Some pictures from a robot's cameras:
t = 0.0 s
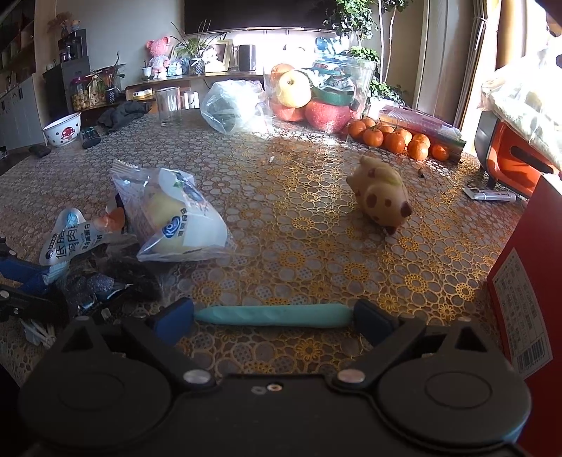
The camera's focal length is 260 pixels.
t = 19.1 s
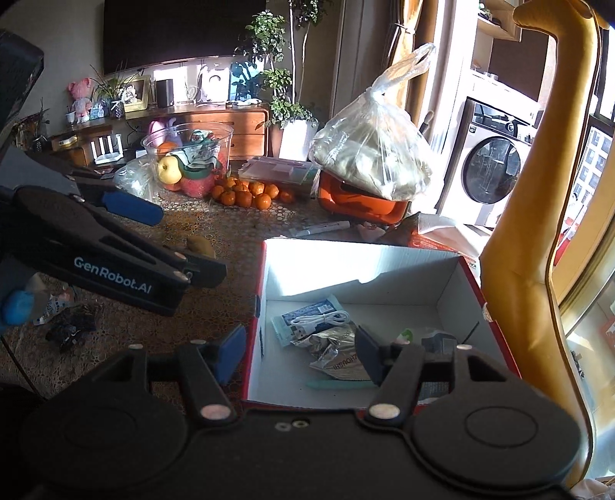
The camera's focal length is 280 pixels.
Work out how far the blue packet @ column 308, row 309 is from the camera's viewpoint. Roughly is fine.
391 millimetres
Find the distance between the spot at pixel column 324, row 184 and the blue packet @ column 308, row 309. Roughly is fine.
282 millimetres
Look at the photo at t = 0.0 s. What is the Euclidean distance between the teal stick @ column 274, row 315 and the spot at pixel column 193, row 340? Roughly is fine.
51 millimetres
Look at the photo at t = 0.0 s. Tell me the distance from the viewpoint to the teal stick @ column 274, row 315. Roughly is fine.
145 millimetres
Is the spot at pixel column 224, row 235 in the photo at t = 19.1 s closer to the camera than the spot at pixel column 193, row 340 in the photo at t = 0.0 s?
No
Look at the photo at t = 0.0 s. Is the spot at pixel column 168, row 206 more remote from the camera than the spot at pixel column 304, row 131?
No
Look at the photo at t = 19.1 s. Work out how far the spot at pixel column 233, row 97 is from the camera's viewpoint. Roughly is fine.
1716 millimetres
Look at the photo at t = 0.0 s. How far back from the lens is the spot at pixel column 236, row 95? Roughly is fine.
394 millimetres
